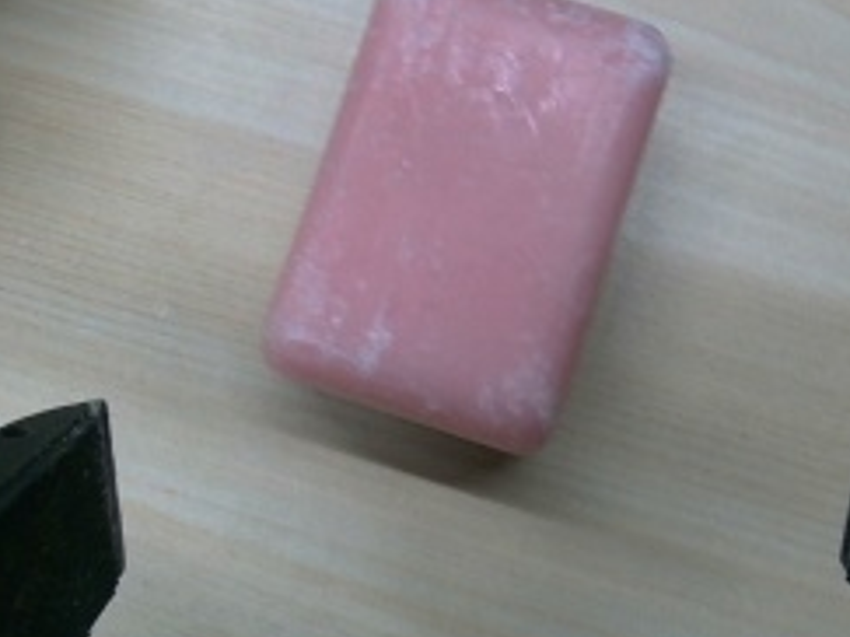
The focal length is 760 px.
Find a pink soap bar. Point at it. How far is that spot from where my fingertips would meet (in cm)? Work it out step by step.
Where the fingertips would meet: pixel (475, 425), depth ≈ 11.2 cm
Pink soap bar: pixel (445, 267), depth ≈ 12.5 cm
Ahead = object depth - fingertip depth = 12.5 - 11.2 = 1.3 cm
Right of the fingertips ≈ -0.4 cm
Down from the fingertips ≈ -2.5 cm
Total distance = √(ahead² + right² + down²) = √(1.3² + (-0.4)² + (-2.5)²) = 2.8 cm
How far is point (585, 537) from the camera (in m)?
0.15
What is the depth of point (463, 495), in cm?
15.2
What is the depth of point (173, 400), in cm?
15.8
